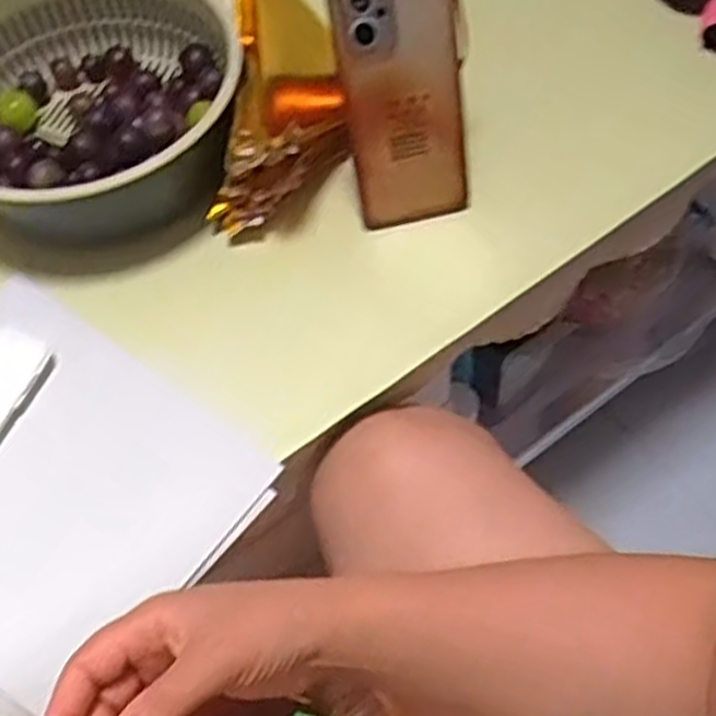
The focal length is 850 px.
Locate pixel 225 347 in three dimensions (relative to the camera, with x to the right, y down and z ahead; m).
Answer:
(-0.096, -0.008, 0.624)

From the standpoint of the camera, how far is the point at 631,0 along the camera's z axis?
2.205 feet

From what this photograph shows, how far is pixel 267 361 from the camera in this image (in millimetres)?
636

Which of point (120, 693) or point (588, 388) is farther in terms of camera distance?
point (588, 388)

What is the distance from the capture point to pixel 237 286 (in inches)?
23.84

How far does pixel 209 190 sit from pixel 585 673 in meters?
0.386

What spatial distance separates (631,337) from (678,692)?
0.569 m

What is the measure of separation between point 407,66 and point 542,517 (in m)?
0.286

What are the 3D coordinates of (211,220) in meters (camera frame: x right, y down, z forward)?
(-0.100, -0.094, 0.591)

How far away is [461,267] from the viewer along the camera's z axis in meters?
0.623

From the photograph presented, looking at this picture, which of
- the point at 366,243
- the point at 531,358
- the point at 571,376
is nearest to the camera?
the point at 366,243

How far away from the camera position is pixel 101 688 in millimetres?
404

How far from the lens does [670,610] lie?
0.383m

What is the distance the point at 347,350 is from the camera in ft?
2.120

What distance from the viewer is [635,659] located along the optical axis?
0.380m

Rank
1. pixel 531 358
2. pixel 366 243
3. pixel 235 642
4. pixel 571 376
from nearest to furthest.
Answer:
1. pixel 235 642
2. pixel 366 243
3. pixel 531 358
4. pixel 571 376

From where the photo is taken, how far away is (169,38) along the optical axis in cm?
66.4

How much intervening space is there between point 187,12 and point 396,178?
21.0 centimetres

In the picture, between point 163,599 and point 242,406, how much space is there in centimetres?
24.9

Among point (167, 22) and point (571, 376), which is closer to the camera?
point (167, 22)

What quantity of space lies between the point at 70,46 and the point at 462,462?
1.460 ft

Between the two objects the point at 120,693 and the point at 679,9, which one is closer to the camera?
the point at 120,693

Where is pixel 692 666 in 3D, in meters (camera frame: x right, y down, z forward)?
(0.150, 0.138, 0.371)
